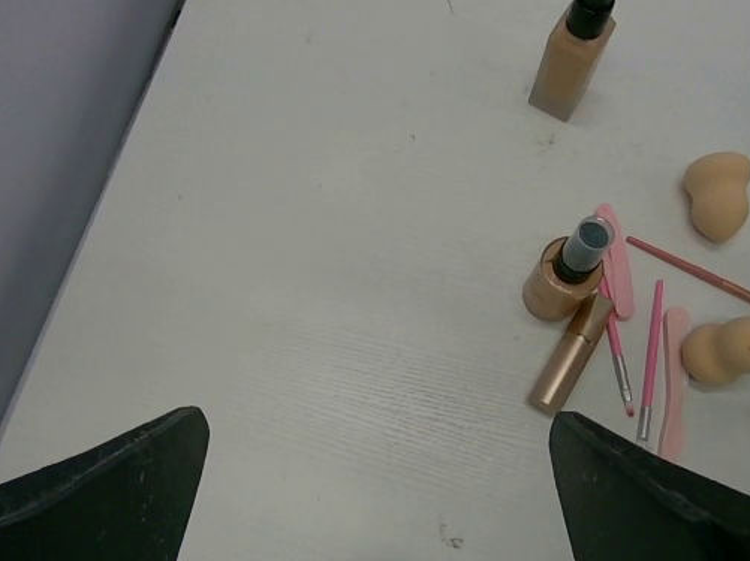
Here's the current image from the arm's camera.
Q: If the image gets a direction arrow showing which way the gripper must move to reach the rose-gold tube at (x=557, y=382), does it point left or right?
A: right
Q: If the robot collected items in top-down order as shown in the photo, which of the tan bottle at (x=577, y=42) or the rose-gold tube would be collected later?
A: the rose-gold tube
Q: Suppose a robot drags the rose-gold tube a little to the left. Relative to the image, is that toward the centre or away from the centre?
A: toward the centre
